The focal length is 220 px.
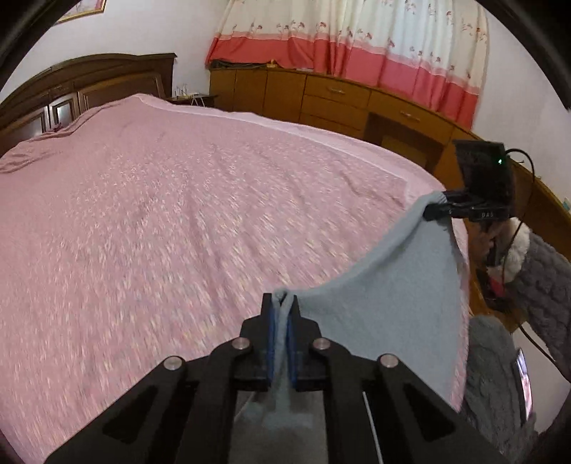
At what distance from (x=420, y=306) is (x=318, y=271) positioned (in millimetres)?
108

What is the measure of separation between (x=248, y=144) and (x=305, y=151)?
0.121m

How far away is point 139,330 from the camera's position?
0.461 feet

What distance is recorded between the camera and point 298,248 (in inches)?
8.81

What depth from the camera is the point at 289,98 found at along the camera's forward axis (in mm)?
1426

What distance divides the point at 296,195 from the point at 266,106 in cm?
162.6

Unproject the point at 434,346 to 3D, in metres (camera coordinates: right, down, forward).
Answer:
(0.144, 0.093, 0.149)

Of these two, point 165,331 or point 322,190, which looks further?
point 322,190

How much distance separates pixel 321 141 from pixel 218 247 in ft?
1.358

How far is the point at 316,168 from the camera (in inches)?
14.83

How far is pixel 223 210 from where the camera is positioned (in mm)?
260

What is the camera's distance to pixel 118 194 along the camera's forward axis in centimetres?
26.6

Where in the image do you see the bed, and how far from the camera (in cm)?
(178, 221), 23.6 cm

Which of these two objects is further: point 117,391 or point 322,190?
point 322,190

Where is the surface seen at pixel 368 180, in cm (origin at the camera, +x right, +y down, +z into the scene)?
(17.1, -12.0, 37.7)

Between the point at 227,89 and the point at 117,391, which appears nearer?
the point at 117,391

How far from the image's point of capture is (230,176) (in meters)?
0.322

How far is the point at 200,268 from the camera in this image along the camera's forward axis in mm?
194
